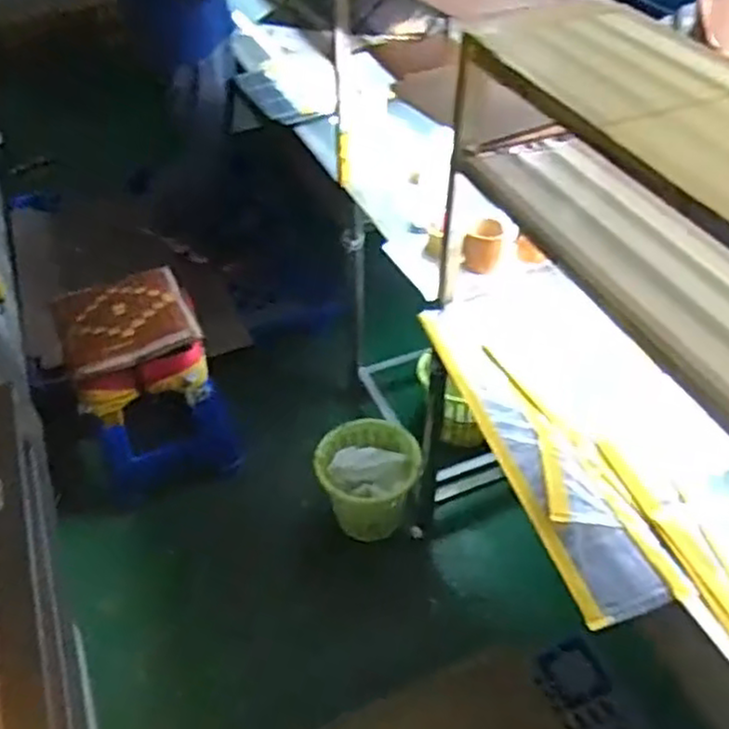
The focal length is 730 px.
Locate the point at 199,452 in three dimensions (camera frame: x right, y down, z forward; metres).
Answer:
(-0.467, 0.249, 2.059)

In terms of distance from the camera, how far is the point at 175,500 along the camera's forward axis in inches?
80.99

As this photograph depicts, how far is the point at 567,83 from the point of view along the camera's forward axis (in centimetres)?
98.2

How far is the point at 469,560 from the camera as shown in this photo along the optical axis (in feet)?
6.410

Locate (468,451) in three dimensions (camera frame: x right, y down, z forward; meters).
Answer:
(0.288, 0.241, 2.018)

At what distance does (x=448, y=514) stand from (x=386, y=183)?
2.897ft

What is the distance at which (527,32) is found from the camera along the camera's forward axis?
3.671 ft

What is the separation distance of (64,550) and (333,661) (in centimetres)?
74.2

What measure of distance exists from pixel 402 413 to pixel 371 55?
1103 millimetres

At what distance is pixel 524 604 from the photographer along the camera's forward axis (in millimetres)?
1927

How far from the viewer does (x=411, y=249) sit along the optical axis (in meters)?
1.599

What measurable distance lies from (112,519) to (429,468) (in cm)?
85.3

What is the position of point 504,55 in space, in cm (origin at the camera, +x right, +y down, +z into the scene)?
(20.0, -44.2, 104.0)

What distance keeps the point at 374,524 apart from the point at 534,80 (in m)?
1.235

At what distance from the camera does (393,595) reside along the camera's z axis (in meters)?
1.929

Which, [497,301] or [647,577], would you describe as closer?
[647,577]

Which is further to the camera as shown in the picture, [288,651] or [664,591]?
[288,651]

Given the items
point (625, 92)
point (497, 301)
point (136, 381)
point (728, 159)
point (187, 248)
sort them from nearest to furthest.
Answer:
1. point (728, 159)
2. point (625, 92)
3. point (497, 301)
4. point (136, 381)
5. point (187, 248)

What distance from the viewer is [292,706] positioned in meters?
1.767

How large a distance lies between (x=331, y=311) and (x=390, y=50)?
1.112 metres

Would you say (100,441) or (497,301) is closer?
(497,301)

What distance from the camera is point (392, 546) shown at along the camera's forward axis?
6.410ft

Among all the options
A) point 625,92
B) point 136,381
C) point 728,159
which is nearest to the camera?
point 728,159
